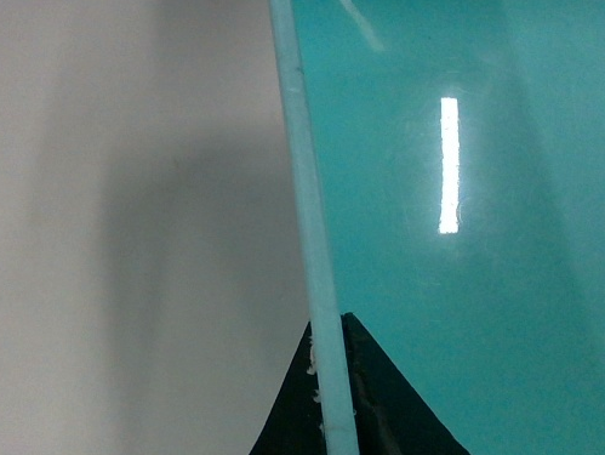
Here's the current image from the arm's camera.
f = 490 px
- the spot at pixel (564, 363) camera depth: 16.8 centimeters.
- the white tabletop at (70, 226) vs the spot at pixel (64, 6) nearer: The white tabletop at (70, 226).
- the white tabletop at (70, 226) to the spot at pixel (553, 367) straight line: 22.2 centimeters.
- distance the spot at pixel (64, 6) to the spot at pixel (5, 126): 9.3 centimeters.
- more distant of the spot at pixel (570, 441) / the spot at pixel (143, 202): The spot at pixel (143, 202).
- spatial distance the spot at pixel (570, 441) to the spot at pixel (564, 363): 2.4 centimeters.
